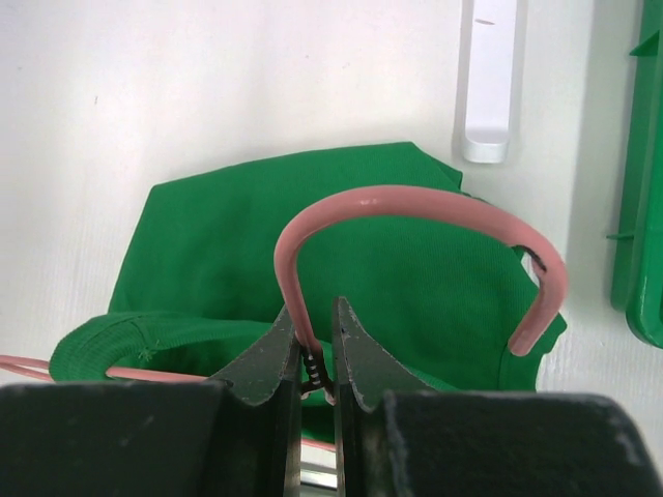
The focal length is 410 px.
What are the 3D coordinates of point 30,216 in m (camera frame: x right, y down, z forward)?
(-0.268, -0.031, 0.357)

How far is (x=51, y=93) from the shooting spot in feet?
1.18

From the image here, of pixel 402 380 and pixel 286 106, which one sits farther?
pixel 286 106

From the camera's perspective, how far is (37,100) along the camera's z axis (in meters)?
0.36

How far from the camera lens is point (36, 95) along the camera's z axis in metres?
0.36

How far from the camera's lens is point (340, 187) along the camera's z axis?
0.927 ft

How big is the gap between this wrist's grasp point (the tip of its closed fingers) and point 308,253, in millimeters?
133

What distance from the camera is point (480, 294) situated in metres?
0.26

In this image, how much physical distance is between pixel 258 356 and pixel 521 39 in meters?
0.31

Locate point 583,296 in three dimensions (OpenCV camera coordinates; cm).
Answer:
(17.4, 3.1, 27.7)

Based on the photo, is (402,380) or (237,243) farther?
(237,243)

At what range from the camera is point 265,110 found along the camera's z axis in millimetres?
322

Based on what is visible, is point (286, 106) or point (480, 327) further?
point (286, 106)

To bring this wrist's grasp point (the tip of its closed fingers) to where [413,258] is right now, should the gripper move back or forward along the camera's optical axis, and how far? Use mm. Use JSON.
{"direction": "forward", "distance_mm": 117}

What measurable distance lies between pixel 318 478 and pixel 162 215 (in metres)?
0.23

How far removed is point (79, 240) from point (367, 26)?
11.71 inches

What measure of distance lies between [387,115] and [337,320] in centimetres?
22.4

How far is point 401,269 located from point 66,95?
330 millimetres

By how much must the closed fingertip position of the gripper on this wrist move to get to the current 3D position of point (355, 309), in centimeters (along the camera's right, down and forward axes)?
(2.0, 1.8, 12.3)

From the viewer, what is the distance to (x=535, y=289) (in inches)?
10.17

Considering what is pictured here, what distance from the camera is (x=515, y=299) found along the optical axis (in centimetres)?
25.8

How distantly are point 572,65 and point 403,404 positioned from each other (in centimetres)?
32.9

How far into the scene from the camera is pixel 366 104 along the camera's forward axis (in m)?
0.31

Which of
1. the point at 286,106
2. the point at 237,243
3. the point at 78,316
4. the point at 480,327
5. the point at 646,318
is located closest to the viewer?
the point at 646,318

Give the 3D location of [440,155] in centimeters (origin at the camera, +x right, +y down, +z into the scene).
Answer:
(8.0, -7.0, 29.7)

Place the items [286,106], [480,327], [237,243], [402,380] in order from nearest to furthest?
[402,380] < [480,327] < [237,243] < [286,106]

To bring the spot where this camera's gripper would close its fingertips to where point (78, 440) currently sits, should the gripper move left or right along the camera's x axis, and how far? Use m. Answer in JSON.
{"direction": "left", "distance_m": 0.016}
